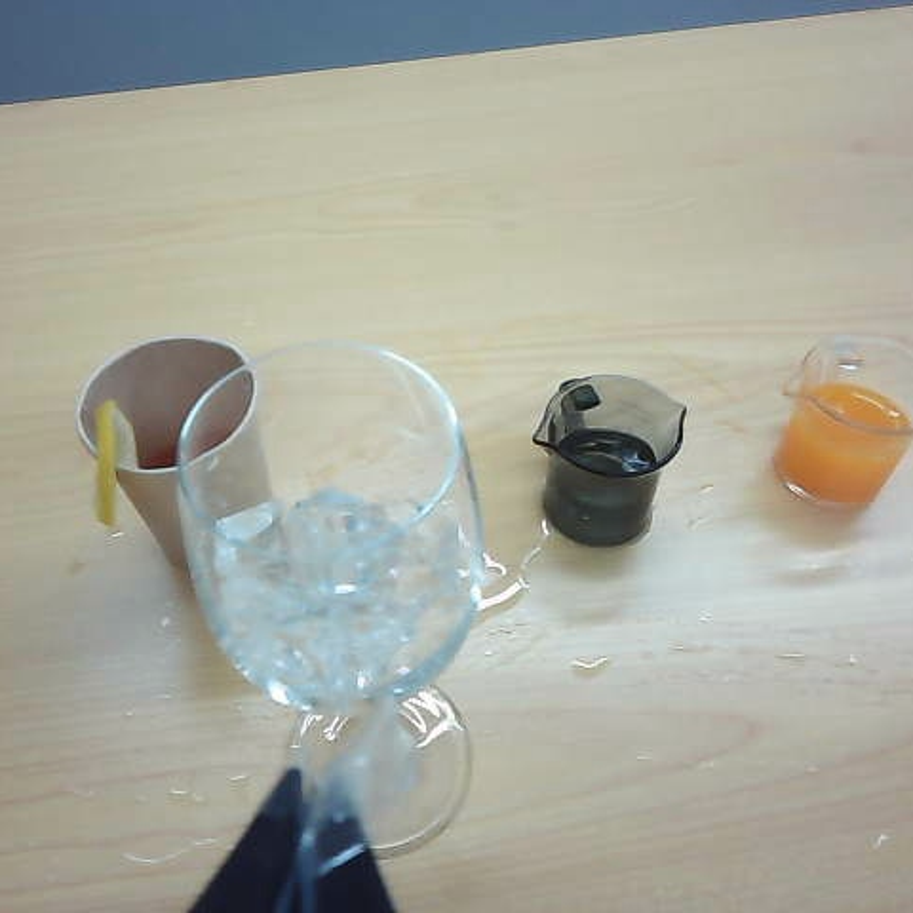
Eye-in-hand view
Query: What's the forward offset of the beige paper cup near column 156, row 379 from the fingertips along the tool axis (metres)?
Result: About 0.286 m.
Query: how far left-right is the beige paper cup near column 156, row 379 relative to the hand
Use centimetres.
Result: Just about 9.9 cm to the left.
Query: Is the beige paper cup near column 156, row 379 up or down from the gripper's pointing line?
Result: Move the gripper down.
